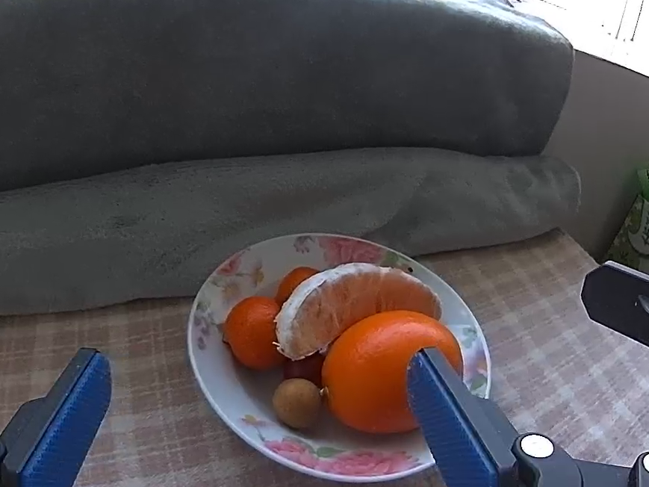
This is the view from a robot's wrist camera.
Going straight from the pale orange fruit wedge at (328,302) to the small brown fruit at (295,399) covers five centimetres.
